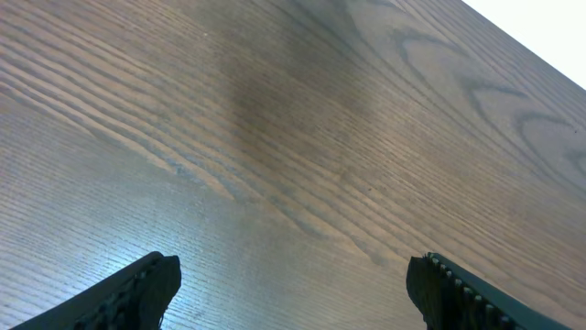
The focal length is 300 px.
Question: What is the distance between the camera and the surface at x=423, y=19? No need to be exact.
Answer: ~36 centimeters

Question: How far off is the surface at x=319, y=231 from the surface at x=462, y=253? No need to be exact.
Answer: ~19 centimeters

Question: How much is the distance from the surface at x=450, y=124 to the surface at x=441, y=264? No need to be exact.
Answer: ~33 centimeters

Question: What is the distance between the camera and the surface at x=441, y=264? No need to be exact.
Answer: ~8 centimeters

